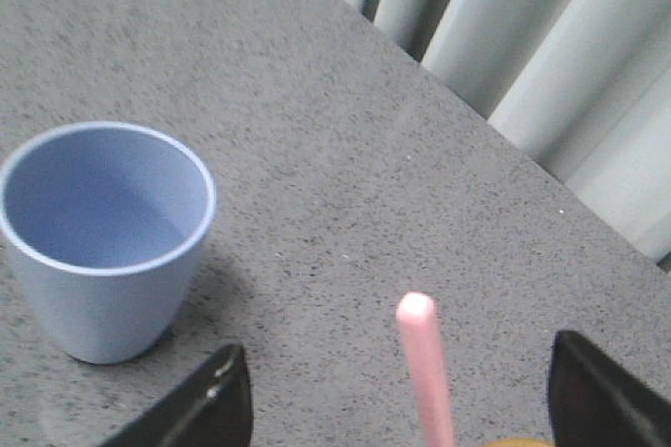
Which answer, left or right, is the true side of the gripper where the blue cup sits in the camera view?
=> left
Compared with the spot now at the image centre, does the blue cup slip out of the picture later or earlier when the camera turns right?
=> earlier
